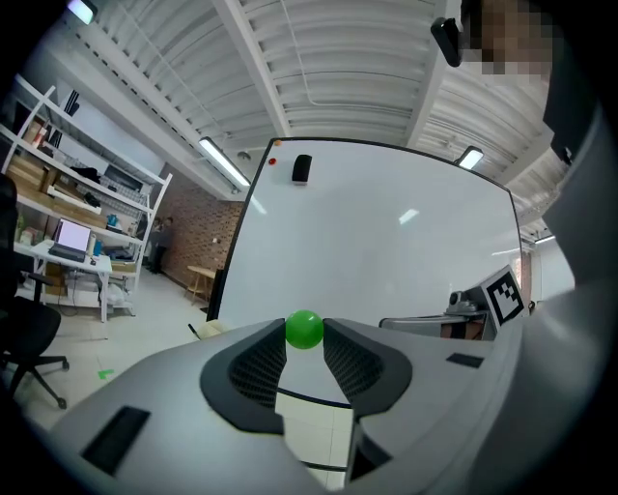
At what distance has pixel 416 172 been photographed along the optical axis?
416 mm

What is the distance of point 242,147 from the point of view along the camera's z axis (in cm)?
192.7

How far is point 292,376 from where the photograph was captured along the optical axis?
336 mm

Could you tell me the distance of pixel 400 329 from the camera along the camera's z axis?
0.136 meters

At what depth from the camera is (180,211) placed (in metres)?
3.385

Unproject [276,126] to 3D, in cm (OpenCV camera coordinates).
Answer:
(-38.4, -145.6, 145.4)

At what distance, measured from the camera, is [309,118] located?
1.464 metres

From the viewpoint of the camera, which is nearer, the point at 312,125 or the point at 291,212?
the point at 291,212

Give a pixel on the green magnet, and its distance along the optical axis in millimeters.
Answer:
[304, 328], 101 millimeters

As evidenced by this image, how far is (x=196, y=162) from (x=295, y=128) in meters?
2.194

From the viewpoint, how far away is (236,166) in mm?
2088

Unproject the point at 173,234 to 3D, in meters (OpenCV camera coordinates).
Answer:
(-3.823, -0.337, 3.261)

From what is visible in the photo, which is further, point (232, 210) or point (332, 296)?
point (232, 210)

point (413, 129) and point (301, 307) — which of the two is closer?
point (301, 307)

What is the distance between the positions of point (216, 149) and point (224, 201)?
5.959 ft

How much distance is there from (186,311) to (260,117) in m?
3.361

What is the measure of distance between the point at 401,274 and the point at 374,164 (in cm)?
37.1

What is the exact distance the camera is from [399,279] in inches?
13.94
